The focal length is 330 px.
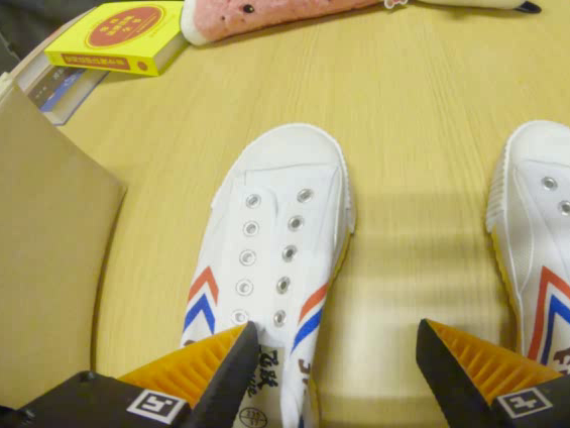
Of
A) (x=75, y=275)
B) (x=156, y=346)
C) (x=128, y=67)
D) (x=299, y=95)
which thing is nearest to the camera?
(x=156, y=346)

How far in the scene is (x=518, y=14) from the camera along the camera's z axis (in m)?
0.263

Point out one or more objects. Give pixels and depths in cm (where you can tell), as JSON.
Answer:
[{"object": "brown cardboard storage box", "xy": [13, 257]}, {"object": "yellow book", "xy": [123, 36], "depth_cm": 38.0}]

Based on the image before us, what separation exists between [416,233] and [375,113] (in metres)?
0.125

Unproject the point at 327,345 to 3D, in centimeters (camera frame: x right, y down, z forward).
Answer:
(2.0, 8.4, 16.6)

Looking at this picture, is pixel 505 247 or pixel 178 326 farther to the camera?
pixel 178 326

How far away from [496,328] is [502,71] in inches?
10.40

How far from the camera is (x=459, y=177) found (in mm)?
194

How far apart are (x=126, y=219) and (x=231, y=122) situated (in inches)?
5.47

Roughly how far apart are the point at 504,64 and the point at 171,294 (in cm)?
37.3

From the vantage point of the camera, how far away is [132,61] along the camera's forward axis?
1.224 ft

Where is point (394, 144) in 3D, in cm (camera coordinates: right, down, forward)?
(8.0, -5.8, 22.4)

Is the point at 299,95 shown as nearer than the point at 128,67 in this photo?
Yes

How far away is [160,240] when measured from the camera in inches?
9.30

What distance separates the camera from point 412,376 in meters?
0.144

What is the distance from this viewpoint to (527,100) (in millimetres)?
205

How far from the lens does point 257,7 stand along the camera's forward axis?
1.067ft

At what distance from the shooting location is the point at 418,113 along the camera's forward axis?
23.4 centimetres
